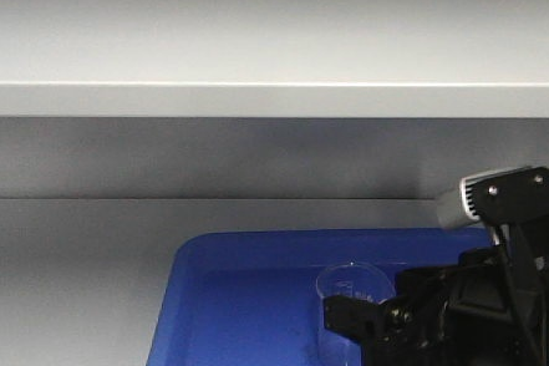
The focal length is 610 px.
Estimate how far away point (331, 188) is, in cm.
75.5
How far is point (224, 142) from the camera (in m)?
0.72
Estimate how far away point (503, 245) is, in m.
0.32
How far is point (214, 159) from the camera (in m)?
0.73
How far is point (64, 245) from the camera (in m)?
0.66
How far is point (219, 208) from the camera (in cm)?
72.5
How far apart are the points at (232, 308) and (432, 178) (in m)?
0.30
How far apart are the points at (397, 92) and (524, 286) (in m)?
0.12
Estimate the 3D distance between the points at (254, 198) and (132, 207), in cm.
14.4
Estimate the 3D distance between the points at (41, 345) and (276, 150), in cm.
32.6
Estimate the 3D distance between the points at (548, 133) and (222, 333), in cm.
44.2
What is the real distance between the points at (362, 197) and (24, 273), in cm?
38.1
